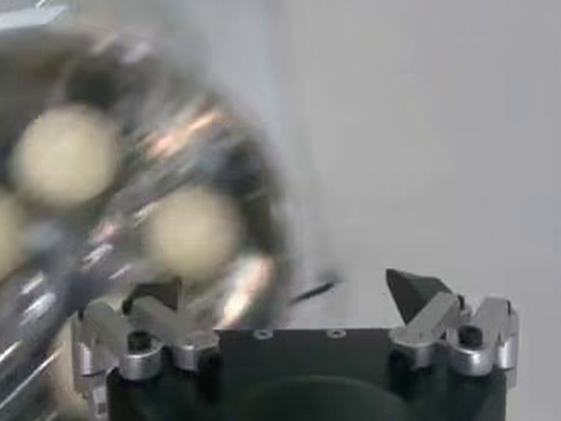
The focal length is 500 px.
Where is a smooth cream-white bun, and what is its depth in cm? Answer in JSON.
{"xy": [66, 153], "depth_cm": 37.6}
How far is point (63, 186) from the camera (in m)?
0.378
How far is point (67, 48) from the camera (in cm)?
38.0
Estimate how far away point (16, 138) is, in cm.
40.3
